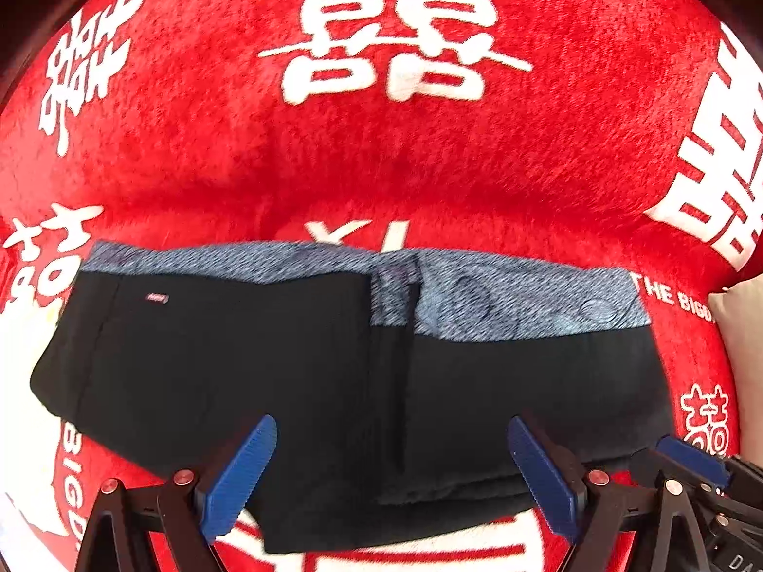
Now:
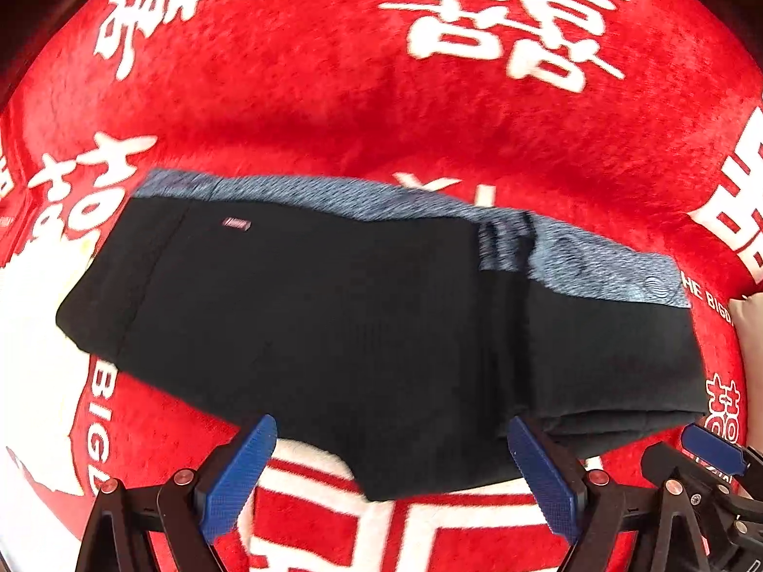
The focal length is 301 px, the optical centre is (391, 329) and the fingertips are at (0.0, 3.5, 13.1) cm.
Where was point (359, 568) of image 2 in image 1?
out of view
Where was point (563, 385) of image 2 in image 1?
[444, 455]
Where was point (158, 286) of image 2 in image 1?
[104, 357]
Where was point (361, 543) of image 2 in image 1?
out of view
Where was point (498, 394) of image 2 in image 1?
[381, 461]
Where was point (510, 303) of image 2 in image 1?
[396, 363]
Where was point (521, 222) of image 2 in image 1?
[412, 266]
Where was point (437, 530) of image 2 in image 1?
out of view
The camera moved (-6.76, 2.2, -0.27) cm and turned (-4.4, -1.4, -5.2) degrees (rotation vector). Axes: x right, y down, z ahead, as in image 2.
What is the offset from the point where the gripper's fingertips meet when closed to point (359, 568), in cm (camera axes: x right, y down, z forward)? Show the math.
In image 1: out of view, so can't triangulate
Depth by eye ~ 15.0 cm
Right of the camera ~ -2.1 cm
Down from the camera ~ 15.6 cm
From the fingertips = (right, down, depth) - fingertips = (-2.1, 15.6, 15.0) - (0.0, 3.5, 13.1) = (-2.1, 12.1, 1.9) cm
Between the fingers? no
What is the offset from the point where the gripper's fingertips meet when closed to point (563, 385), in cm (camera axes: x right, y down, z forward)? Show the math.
In image 1: (444, 455)
Lens distortion: too large to triangulate
Depth by eye ~ 14.6 cm
Right of the camera ~ 9.5 cm
Down from the camera ~ 3.1 cm
From the fingertips = (right, down, depth) - fingertips = (9.5, 3.1, 14.6) - (0.0, 3.5, 13.1) = (9.5, -0.4, 1.5) cm
Between the fingers? no
